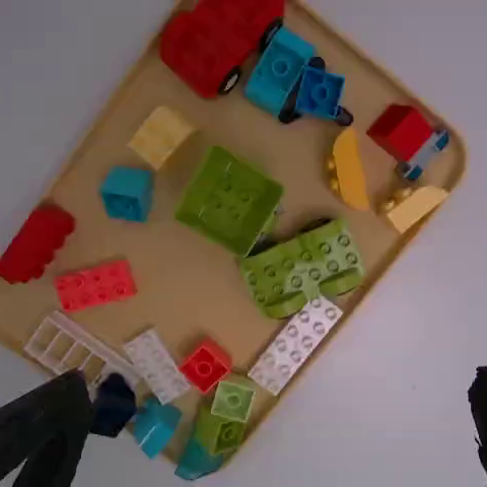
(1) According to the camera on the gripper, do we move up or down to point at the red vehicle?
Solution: Up
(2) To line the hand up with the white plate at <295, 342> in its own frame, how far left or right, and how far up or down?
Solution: Right: 1.2 centimeters / down: 15.1 centimeters
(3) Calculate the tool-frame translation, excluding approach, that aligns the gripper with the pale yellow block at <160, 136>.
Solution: Left: 9.5 centimeters / up: 1.4 centimeters
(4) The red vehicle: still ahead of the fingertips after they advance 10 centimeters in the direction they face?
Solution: Yes
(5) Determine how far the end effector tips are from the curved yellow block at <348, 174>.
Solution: 23.3 centimeters
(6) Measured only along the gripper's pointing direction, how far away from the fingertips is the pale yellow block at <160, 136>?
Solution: 24.9 centimeters
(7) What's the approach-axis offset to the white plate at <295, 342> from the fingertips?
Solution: 20.1 centimeters
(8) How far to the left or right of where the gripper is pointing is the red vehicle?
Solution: Left: 5.1 centimeters
